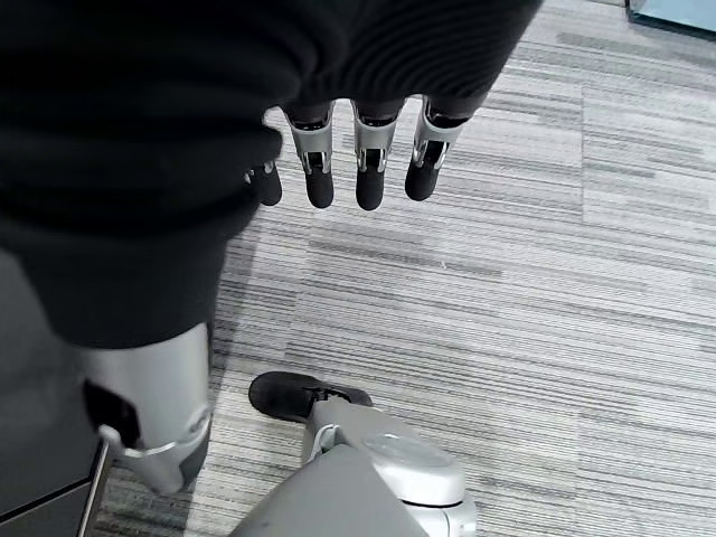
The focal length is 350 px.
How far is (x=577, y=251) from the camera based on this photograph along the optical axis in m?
0.582

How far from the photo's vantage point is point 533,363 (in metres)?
0.546

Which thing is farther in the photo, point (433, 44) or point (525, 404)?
point (525, 404)

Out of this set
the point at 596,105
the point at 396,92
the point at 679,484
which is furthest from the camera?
the point at 596,105

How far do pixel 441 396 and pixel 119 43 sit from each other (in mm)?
565

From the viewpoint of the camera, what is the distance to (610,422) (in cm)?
52.6

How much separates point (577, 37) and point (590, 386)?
2.131ft

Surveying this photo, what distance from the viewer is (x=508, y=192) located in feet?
1.994

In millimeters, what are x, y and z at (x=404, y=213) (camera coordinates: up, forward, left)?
(124, 605, -110)

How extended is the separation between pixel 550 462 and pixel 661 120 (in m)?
0.631

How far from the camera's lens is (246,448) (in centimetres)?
53.2

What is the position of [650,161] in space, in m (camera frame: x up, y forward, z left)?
(0.216, 0.613, -0.542)

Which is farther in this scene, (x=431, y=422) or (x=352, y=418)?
(x=431, y=422)

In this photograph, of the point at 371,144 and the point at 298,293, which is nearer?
the point at 371,144

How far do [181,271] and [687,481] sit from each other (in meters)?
0.755

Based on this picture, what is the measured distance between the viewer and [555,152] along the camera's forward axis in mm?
622

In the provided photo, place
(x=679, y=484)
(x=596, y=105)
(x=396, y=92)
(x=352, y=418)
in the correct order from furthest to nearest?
(x=596, y=105) > (x=679, y=484) > (x=352, y=418) > (x=396, y=92)

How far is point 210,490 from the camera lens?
520mm

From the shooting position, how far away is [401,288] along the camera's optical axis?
57.7cm

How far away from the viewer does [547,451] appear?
521 mm

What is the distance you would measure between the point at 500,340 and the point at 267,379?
1.199 ft

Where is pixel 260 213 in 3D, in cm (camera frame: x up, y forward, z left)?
(12.6, 61.5, 14.0)

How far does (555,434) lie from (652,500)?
163 millimetres
